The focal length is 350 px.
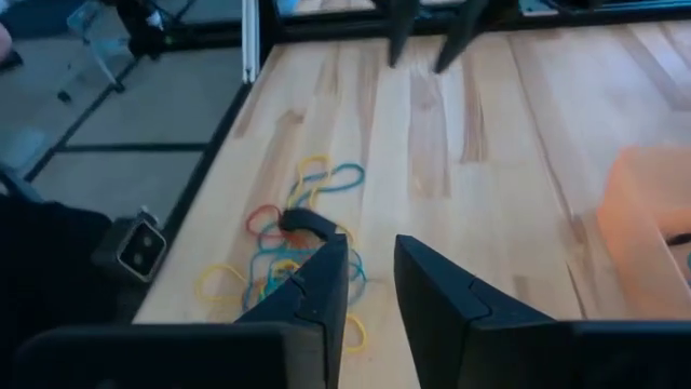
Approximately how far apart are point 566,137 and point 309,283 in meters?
0.40

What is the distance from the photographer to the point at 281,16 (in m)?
0.58

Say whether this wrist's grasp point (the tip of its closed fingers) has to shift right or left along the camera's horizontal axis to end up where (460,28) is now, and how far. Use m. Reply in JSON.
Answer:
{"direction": "right", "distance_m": 0.062}

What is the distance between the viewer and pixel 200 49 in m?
0.63

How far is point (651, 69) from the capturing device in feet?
1.41

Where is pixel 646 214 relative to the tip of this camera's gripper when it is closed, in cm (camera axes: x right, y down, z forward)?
(19.4, -0.3, 12.7)

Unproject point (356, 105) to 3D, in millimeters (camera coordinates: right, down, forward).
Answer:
(17, -114, 464)

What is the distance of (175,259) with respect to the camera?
1.116 ft

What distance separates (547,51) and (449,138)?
232mm

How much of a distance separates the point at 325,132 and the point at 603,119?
0.31m

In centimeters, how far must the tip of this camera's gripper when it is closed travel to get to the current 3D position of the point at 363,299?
19.5

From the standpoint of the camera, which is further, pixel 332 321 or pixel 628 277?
pixel 628 277

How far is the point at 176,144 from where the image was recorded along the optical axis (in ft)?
5.75

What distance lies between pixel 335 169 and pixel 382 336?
18.7 cm

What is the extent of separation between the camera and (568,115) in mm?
398

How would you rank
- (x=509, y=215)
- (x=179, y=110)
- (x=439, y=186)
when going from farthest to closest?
1. (x=179, y=110)
2. (x=439, y=186)
3. (x=509, y=215)

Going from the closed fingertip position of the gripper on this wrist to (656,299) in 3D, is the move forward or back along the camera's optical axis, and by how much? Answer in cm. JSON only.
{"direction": "forward", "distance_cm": 11.7}

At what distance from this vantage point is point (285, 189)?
1.253 feet

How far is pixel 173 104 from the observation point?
6.564 ft

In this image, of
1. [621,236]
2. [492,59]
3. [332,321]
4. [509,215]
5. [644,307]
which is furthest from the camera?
[492,59]

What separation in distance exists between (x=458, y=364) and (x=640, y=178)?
0.32 m

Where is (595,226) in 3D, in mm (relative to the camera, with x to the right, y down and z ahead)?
(220, 30, 305)

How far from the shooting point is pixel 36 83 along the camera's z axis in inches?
91.21

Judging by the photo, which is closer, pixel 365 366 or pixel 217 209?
pixel 365 366

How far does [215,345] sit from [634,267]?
0.31 meters

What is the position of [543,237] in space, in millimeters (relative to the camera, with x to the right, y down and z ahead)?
(174, 39, 305)
